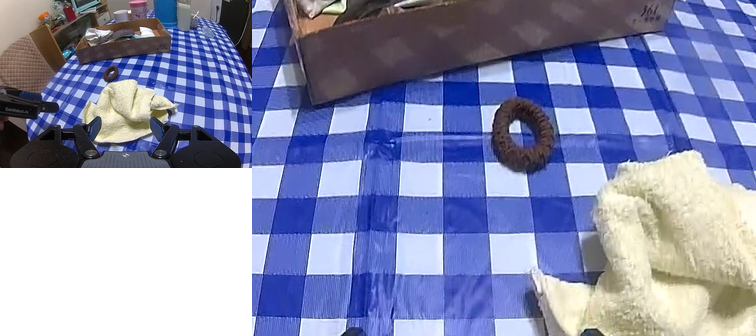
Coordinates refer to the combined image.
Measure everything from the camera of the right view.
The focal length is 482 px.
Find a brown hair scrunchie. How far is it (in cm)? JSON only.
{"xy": [523, 126], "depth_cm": 34.1}
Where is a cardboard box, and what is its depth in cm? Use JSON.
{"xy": [487, 37], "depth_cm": 34.8}
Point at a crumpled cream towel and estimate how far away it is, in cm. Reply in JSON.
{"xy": [673, 255], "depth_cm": 24.8}
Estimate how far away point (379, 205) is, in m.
0.296
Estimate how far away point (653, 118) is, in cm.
35.3
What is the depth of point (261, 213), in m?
0.289
